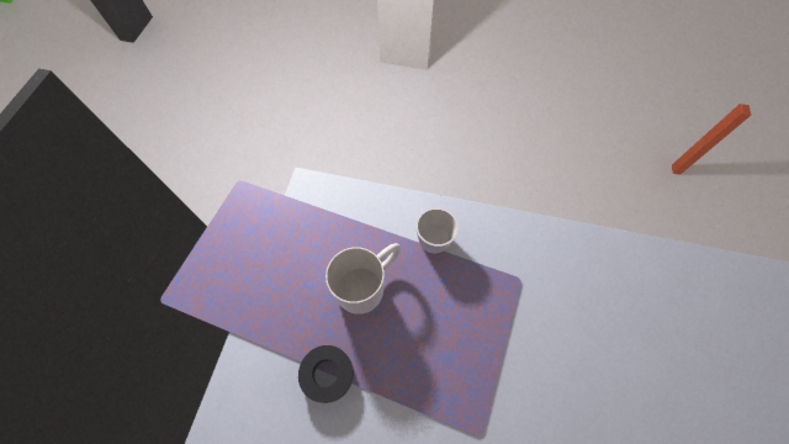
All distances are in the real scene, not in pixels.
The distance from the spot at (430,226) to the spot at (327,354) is 9 inches.
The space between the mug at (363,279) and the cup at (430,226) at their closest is 1 inch.
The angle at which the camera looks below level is 64 degrees.
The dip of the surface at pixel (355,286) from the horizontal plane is 0 degrees.
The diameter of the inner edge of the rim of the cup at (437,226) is 2 inches.
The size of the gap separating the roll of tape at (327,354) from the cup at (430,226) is 7 inches.
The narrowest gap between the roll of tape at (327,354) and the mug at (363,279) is 2 inches.
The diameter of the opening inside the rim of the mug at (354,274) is 3 inches.
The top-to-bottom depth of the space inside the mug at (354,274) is 3 inches.
